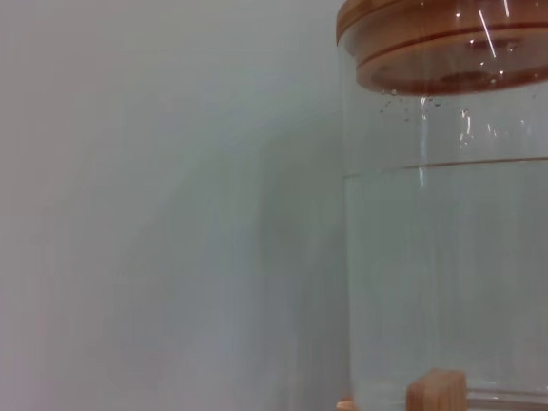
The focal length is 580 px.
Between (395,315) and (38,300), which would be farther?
(38,300)

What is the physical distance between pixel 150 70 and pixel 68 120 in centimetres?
6.3

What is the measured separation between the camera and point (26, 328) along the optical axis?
1.194 ft

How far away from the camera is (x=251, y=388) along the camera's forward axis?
39.4 centimetres

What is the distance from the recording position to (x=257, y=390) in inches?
15.55

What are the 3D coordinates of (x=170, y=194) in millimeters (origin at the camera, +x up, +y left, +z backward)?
(7, 69, -389)

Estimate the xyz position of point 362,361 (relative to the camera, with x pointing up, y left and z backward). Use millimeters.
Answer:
(-77, -43, -287)

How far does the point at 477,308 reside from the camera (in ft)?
0.842

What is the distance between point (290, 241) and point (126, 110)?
0.466 feet

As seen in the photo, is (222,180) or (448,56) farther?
(222,180)

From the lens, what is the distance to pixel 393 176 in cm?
27.6

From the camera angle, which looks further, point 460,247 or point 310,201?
point 310,201

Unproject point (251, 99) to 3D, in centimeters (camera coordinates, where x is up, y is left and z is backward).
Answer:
(7.4, 1.6, -40.3)

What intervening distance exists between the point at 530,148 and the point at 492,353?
91 mm

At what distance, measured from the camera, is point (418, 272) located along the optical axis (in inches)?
10.51

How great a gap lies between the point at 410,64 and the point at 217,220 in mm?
173

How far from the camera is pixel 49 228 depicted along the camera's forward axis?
1.222 ft

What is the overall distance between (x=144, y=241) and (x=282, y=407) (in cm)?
14.7

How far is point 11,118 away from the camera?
372 mm

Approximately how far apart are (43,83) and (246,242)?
0.168 metres

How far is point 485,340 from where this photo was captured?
10.03 inches
